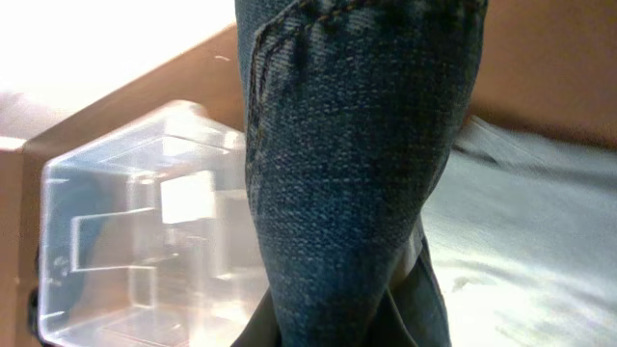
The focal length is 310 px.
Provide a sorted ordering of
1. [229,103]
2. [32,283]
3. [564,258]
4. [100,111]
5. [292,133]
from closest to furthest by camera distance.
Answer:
[292,133] < [564,258] < [229,103] < [100,111] < [32,283]

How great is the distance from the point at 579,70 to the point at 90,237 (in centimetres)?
68.0

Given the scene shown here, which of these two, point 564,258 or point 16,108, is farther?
point 16,108

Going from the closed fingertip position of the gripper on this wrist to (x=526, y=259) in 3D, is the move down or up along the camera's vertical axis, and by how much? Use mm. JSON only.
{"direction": "down", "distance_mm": 38}

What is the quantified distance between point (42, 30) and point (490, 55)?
63.1 centimetres

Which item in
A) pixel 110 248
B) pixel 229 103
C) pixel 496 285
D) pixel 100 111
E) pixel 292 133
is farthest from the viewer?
pixel 100 111

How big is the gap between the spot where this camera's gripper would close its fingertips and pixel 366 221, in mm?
44

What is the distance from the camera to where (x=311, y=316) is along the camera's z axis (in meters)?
0.063

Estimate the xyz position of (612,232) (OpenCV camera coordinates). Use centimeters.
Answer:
(22.9, 4.5, 23.2)

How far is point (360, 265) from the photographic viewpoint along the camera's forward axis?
0.062 m

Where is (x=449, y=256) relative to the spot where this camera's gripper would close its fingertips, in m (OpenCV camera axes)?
(0.132, 0.043, 0.190)

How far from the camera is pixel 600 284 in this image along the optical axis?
233mm

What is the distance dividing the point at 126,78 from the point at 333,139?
73.8cm

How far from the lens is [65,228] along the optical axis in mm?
506

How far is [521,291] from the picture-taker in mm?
258

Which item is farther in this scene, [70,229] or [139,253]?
[139,253]

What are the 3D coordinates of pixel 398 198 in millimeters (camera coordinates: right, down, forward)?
(19, 5, 63)

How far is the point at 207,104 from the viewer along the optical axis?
509 millimetres

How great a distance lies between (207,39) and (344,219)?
54.7 centimetres

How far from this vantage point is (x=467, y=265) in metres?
0.277

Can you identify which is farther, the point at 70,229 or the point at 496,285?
the point at 70,229

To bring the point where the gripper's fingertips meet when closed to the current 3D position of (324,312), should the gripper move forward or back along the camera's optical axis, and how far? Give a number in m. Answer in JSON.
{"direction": "back", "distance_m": 0.033}

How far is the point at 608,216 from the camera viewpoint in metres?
0.233

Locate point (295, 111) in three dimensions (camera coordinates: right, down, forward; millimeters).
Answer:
(-2, -12, 63)

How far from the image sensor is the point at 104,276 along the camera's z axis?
535 millimetres

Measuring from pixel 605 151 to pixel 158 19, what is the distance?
22.23 inches

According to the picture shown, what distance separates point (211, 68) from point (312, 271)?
0.512 metres
